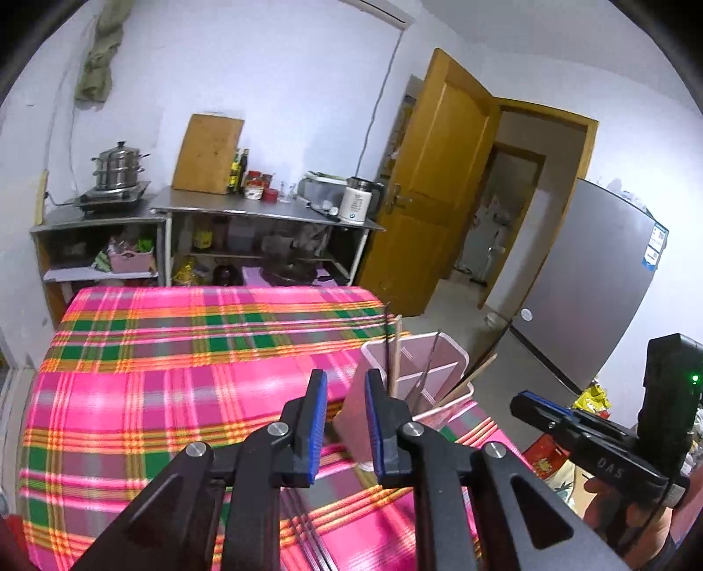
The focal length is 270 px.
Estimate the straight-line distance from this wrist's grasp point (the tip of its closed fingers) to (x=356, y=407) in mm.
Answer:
206

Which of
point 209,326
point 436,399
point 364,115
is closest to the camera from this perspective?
point 436,399

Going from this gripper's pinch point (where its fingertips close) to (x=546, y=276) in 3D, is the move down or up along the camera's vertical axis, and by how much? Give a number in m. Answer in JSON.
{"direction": "up", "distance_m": 0.166}

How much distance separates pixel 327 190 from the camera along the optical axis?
141.8cm

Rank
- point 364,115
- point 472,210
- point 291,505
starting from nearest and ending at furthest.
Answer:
point 291,505 < point 364,115 < point 472,210

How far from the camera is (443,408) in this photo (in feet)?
0.94

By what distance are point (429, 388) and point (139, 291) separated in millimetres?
584

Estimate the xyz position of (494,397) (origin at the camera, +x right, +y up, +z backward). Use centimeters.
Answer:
(72.4, -44.4, -114.4)

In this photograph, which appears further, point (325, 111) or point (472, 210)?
point (472, 210)

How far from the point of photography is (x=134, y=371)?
297mm

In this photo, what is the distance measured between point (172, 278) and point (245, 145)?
83.3 centimetres

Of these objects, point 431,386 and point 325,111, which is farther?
point 325,111

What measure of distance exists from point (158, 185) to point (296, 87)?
37.94 inches

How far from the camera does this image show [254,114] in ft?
3.80

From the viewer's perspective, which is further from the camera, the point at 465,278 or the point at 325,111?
the point at 465,278

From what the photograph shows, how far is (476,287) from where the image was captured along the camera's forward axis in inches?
141.86

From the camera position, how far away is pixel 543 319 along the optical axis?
947 millimetres

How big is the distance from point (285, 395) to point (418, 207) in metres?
1.55

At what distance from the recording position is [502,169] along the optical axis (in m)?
2.79

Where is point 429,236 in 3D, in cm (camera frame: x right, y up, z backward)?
(57.5, 50.7, -181.5)

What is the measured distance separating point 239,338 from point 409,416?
1.345ft

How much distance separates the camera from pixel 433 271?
2.07 m

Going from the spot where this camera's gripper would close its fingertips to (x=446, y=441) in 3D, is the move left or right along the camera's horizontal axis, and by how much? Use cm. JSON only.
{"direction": "right", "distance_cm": 3.0}

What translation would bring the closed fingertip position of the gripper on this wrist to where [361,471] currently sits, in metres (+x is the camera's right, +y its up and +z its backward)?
(0.017, -0.174, -0.168)

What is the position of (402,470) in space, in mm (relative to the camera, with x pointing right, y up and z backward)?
(15, -46, -65)

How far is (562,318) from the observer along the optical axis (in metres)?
0.86

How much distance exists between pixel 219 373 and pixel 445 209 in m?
1.82
